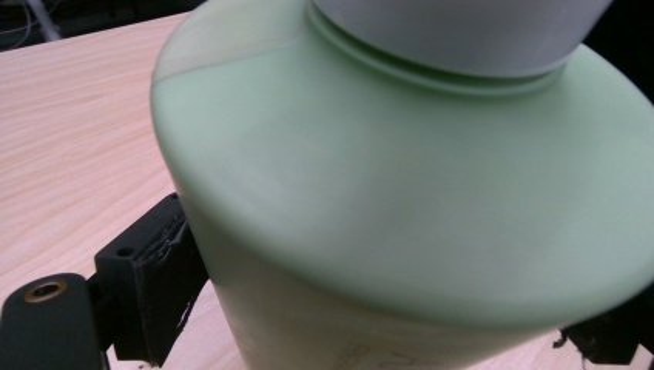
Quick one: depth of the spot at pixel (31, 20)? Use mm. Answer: 1333 mm
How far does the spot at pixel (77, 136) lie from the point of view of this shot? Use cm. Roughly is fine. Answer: 28 cm
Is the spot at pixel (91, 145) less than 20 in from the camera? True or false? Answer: true
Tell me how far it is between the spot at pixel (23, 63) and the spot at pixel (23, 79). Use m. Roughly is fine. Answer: 0.03 m
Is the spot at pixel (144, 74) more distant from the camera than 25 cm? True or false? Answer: true
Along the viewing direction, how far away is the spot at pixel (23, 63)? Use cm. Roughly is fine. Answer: 33 cm
